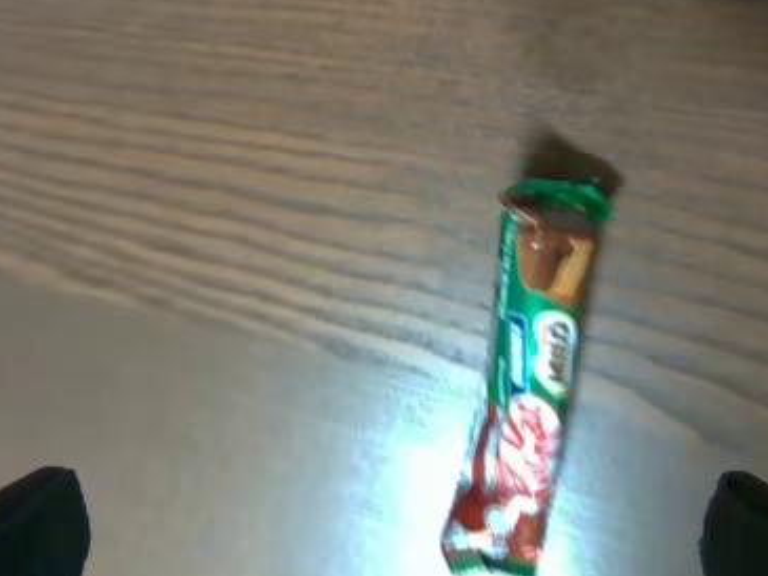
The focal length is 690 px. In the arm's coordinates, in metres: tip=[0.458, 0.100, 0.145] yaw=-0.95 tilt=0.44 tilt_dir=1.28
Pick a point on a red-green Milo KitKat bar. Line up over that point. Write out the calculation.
Red-green Milo KitKat bar: at (554, 217)
Going straight down, the gripper lands at: (497, 325)
Offset right in the image ≈ 0.016 m
Offset up in the image ≈ 0.035 m
Image right, in the arm's axes = (cos(yaw), sin(yaw)) = (cos(-0.95), sin(-0.95)) = (0.582, -0.813)
Image up, in the arm's axes = (-sin(yaw), cos(yaw)) = (0.813, 0.582)
Move = offset right · image right + offset up · image up = 0.016 · (0.582, -0.813) + 0.035 · (0.813, 0.582) = (0.038, 0.007) m
Target = tip + move = (0.458, 0.100) + (0.038, 0.007) = (0.496, 0.107) m
Length of the move = √(0.038² + 0.007²) = 0.039 m
Lined up before moving (within 0.02 m)? 0.039 ≥ 0.02, so no
